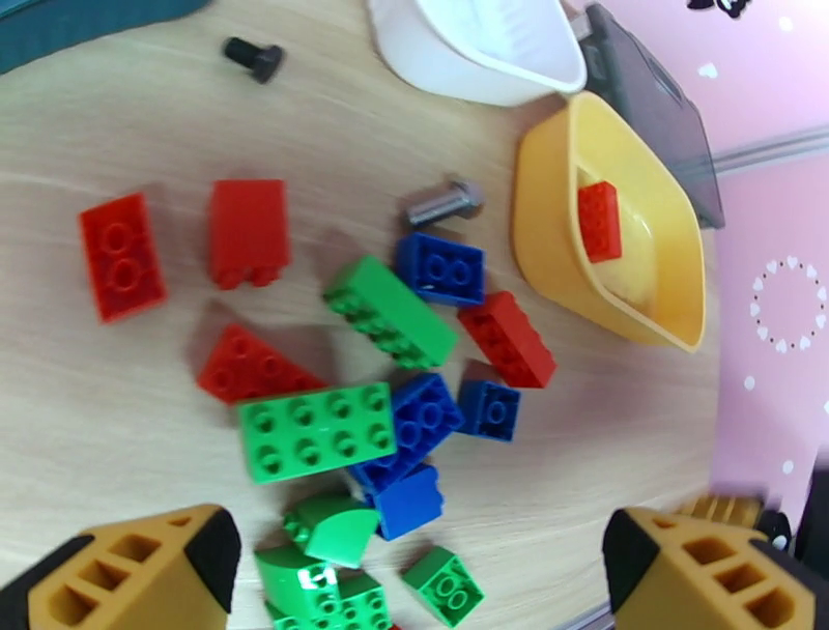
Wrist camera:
**Question:** If the camera panned right, would the screw at (263, 62)'s distance from the centre of the view grow?
**Answer:** yes

**Question:** Turn the picture a quarter turn clockwise: would the red lego at (122, 261) be below or above the screw at (263, 62)?
**Answer:** above

**Question:** Is less or more of the red lego at (122, 261) found on the photo's right half than on its left half?
**Answer:** less

**Question:** Starting at the middle of the photo, does the path to the yellow tray at (646, 296) head away from or towards the left border?
**Answer:** away from

